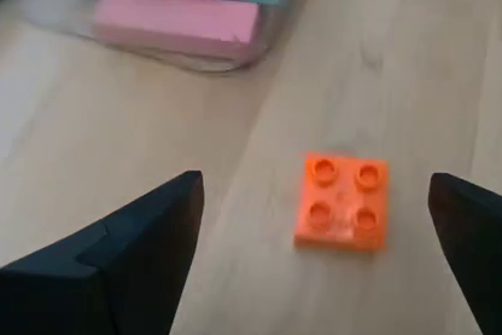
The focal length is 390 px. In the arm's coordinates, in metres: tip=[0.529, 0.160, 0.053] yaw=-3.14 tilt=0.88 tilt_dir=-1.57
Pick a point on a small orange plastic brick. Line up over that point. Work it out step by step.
Small orange plastic brick: pixel (342, 214)
Going straight down, the gripper lands at: (311, 227)
Gap right in the image ≈ 0.011 m
Gap up in the image ≈ 0.004 m
Image right, in the arm's axes = (cos(yaw), sin(yaw)) = (cos(-3.14), sin(-3.14)) = (-1.000, -0.002)
Image up, in the arm's axes = (-sin(yaw), cos(yaw)) = (0.002, -1.000)
Move = gap right · image right + gap up · image up = 0.011 · (-1.000, -0.002) + 0.004 · (0.002, -1.000) = (-0.011, -0.004) m
Goal = tip + move = (0.529, 0.160) + (-0.011, -0.004) = (0.518, 0.156) m
Length of the move = √((-0.011)² + (-0.004)²) = 0.012 m
Lined up to begin with (within 0.02 m)? 0.012 < 0.02, so yes
